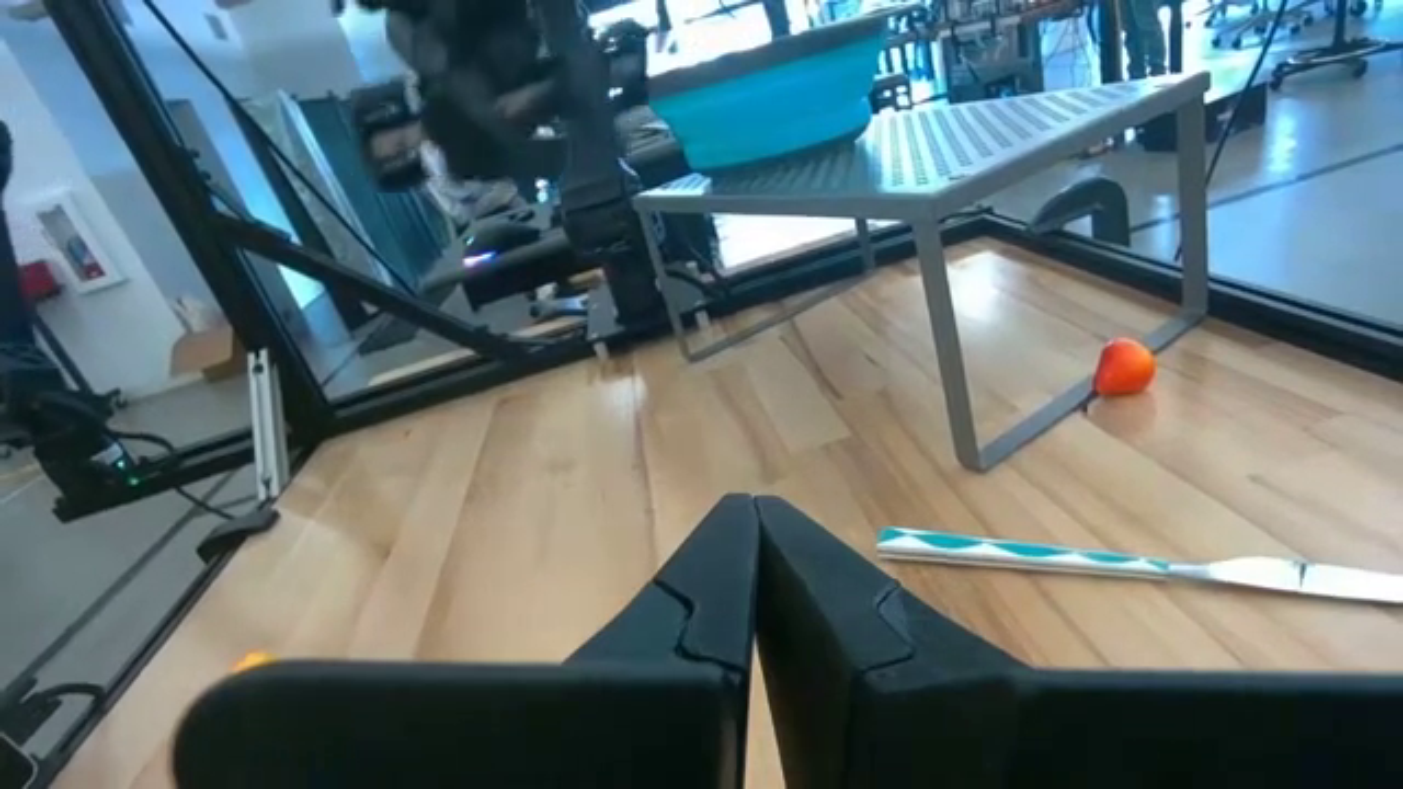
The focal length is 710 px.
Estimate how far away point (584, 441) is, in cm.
56.2
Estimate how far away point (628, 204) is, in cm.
67.8
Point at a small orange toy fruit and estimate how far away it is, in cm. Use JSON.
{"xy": [1127, 360], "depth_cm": 40.3}
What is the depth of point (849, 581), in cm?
7.4
